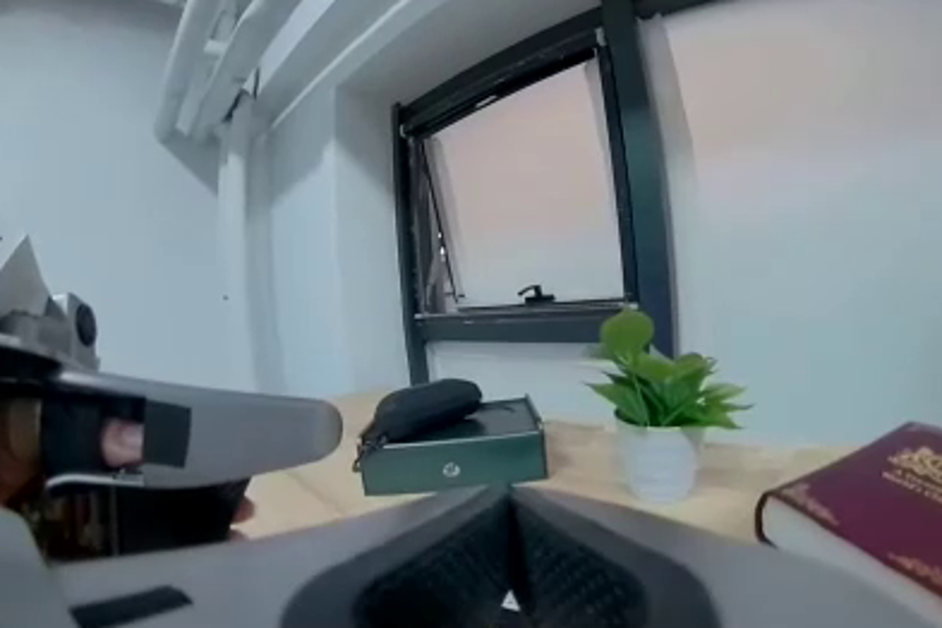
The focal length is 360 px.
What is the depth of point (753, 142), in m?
0.734
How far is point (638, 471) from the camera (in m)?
0.368
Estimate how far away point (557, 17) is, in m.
0.886
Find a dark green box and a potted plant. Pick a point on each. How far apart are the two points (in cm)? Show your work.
Dark green box: at (497, 447), depth ≈ 43.7 cm
Potted plant: at (662, 399), depth ≈ 38.1 cm
Gap across the image ≈ 20.0 cm
Depth gap = 43.7 − 38.1 = 5.6 cm
Straight-line distance = √(gap across the image² + depth gap²) = √(20.0² + 5.6²) = 20.8 cm
